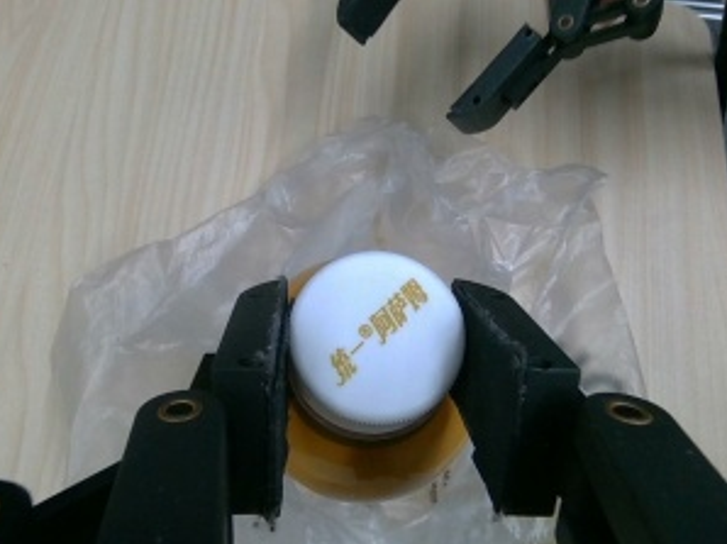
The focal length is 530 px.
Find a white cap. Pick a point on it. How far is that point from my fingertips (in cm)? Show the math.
Where the fingertips would meet: pixel (369, 325), depth ≈ 11.4 cm
White cap: pixel (376, 325), depth ≈ 8.8 cm
Ahead = object depth − fingertip depth = 8.8 − 11.4 = -2.6 cm
Right of the fingertips ≈ -0.1 cm
Down from the fingertips ≈ -0.2 cm
Straight-line distance = √(ahead² + right² + down²) = √((-2.6)² + (-0.1)² + (-0.2)²) = 2.6 cm
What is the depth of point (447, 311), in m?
0.09
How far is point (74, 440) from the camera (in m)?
0.21
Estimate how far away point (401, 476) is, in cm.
9.8
